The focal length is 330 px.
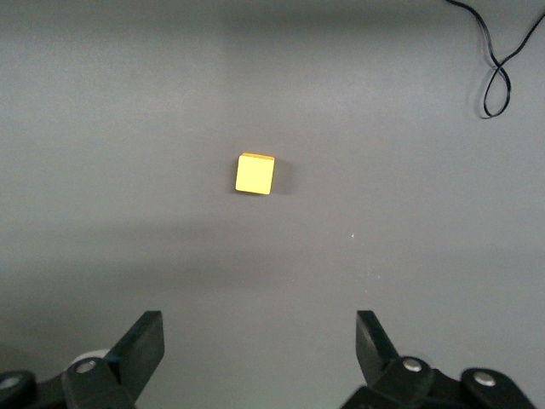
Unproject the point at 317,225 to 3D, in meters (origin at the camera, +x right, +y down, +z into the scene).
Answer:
(0.069, 0.032, 0.540)

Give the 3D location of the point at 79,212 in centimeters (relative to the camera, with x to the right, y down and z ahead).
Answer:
(-32.0, 1.1, 53.6)

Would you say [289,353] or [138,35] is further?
[289,353]

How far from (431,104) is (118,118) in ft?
1.570

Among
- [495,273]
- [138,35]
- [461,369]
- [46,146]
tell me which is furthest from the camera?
[461,369]

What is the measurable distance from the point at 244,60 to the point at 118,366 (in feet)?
1.509

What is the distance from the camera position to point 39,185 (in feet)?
1.726

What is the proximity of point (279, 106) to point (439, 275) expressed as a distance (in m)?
0.390

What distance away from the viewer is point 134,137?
1.671ft

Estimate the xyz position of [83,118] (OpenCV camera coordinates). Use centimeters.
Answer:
(-29.5, -13.5, 50.3)

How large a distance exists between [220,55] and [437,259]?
1.567ft

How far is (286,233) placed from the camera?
1.783 feet

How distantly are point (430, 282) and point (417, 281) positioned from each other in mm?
22

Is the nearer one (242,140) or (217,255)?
(242,140)

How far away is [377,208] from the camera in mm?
534

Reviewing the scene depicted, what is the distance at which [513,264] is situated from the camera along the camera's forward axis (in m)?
0.556

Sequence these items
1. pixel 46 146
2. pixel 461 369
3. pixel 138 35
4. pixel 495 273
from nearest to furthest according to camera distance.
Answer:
pixel 138 35 < pixel 46 146 < pixel 495 273 < pixel 461 369

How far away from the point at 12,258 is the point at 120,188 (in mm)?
231

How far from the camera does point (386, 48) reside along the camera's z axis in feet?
1.581

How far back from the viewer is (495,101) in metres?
0.498

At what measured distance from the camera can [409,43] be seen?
1.577 feet

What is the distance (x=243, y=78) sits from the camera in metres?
0.491

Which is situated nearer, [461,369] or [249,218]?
[249,218]
